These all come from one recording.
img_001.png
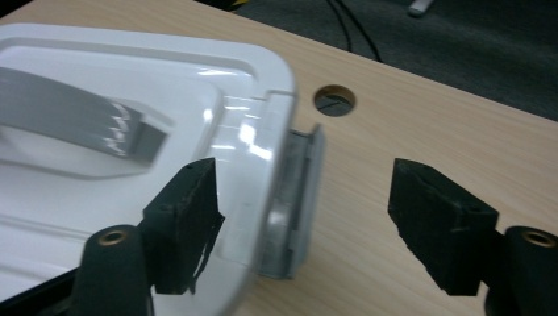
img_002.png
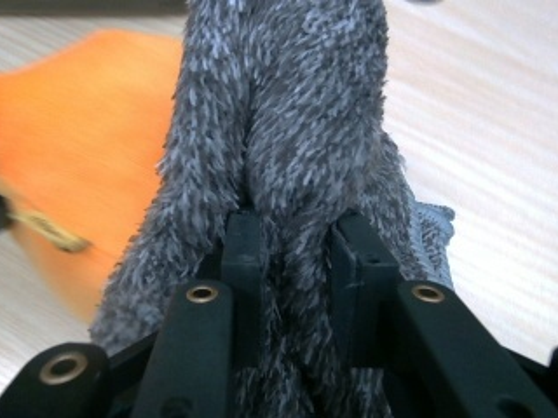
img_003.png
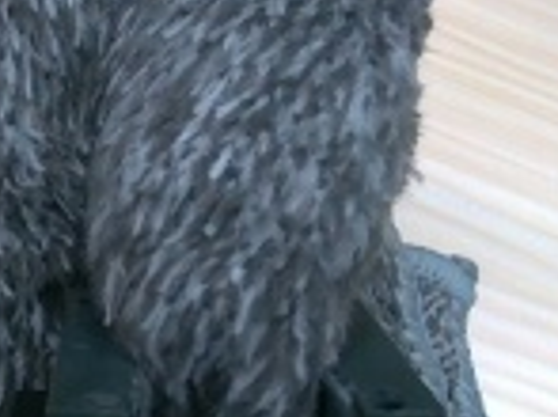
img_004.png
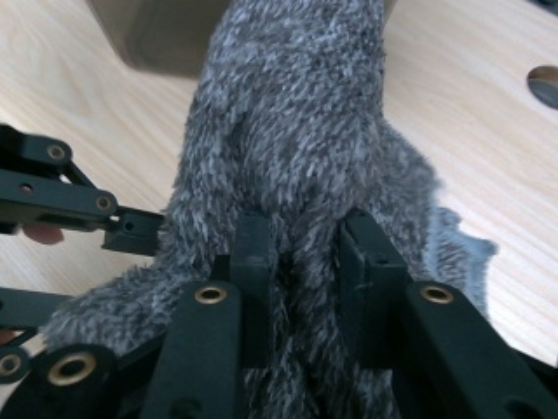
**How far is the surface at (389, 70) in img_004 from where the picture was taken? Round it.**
31 cm

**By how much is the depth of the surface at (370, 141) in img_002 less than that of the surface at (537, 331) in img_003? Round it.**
16 cm

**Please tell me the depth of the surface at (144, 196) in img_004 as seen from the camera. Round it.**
25 cm

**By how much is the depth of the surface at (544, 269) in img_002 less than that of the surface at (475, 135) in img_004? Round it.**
7 cm

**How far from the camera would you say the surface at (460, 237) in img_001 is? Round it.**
7 cm

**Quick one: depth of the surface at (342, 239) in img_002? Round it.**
8 cm

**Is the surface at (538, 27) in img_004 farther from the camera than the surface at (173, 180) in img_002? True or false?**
true

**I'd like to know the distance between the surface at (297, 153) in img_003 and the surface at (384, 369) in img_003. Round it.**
2 cm

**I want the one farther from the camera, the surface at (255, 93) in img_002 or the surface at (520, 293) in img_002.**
the surface at (520, 293) in img_002

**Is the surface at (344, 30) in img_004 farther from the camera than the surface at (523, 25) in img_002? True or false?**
false

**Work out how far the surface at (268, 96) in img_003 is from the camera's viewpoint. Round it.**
8 cm

